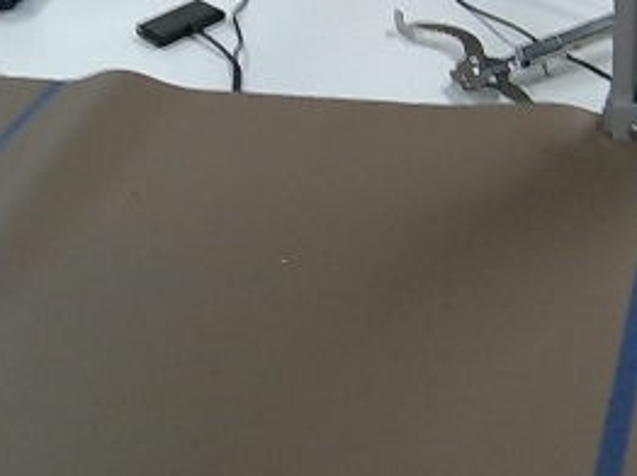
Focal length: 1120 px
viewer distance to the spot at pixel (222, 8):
104.9 centimeters
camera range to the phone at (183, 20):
101.7 centimeters
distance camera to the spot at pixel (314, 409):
48.6 centimeters
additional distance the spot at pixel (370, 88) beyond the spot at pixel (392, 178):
28.5 centimeters
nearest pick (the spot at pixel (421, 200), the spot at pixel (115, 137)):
the spot at pixel (421, 200)
